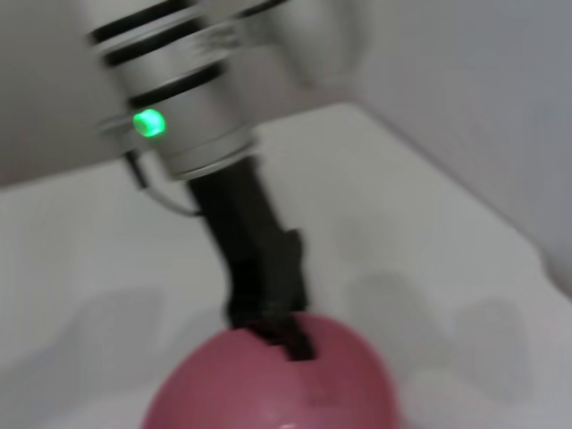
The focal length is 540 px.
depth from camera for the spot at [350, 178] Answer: ~63.5 centimeters
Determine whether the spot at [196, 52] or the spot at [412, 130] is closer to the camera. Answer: the spot at [196, 52]
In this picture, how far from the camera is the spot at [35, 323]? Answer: ~49.4 centimeters
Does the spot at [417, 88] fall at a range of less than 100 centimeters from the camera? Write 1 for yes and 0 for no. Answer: 1
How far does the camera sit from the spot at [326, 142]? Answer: ~70.7 centimeters
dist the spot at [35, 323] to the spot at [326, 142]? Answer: ~39.9 centimeters
